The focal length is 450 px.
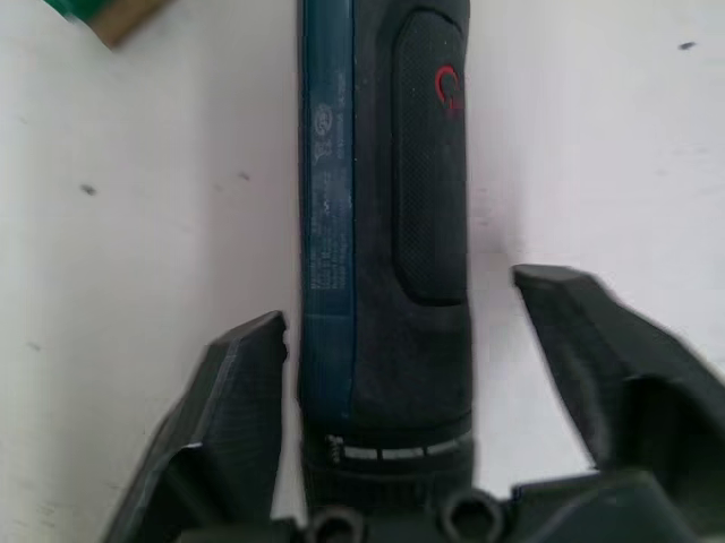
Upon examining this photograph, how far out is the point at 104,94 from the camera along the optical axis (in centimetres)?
11.1

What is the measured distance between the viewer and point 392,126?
8.3 centimetres

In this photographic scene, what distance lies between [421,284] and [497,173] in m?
0.040

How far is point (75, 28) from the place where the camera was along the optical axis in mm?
111

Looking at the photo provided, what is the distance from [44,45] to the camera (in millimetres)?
111

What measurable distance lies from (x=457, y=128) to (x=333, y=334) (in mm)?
47

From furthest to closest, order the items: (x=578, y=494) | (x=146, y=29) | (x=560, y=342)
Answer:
(x=146, y=29), (x=560, y=342), (x=578, y=494)

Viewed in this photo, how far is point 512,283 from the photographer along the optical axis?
0.347ft

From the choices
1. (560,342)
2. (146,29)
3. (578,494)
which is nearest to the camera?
(578,494)

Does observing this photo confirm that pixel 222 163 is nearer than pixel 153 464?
No

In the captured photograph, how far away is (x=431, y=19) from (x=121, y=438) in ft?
0.393

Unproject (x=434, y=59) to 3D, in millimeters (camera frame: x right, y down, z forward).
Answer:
(13, -41, 85)

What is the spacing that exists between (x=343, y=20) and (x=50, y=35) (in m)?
0.082

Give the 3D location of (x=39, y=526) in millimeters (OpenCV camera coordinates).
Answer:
(-83, 65, 111)

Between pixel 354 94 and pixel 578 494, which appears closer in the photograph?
pixel 578 494

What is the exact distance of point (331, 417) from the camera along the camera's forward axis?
86 mm

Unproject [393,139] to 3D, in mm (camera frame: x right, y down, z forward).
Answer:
(5, -25, 83)

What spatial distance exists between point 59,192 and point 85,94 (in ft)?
0.085

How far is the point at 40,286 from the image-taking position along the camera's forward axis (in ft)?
0.365

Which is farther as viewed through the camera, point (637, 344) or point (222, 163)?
point (222, 163)

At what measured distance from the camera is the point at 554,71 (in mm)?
106

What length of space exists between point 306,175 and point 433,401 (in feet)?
0.165

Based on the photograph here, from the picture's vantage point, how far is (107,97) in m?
0.111
